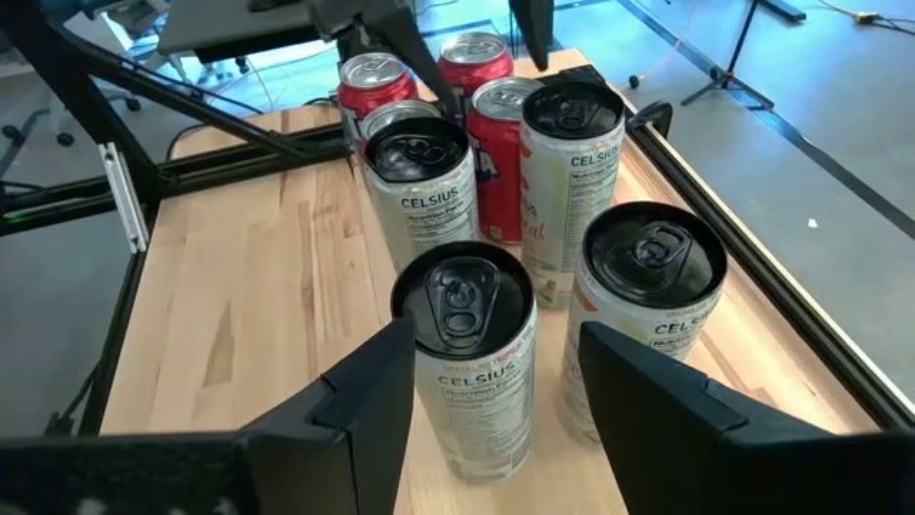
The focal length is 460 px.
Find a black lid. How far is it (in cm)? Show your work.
Pixel: (574, 109)
Edges: (523, 110), (624, 110)
Size in the image = 624 - 523 = 101 px
Actual size ~ 5.3 cm
Depth = focal length * actual size / size in the image = 460 * 5.3 / 101 = 24.1 cm
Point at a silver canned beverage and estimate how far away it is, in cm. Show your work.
Pixel: (652, 263)
Edges: (570, 313), (696, 335)
Size in the image = sqrt((696 - 570)**2 + (335 - 313)**2) = 128 px
Actual size ~ 5.1 cm
Depth = focal length * actual size / size in the image = 460 * 5.1 / 128 = 18.3 cm
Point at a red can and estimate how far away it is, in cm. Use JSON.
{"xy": [496, 100], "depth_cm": 32.0}
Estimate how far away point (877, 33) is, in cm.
246.5
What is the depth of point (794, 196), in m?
1.75
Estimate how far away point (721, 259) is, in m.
0.18
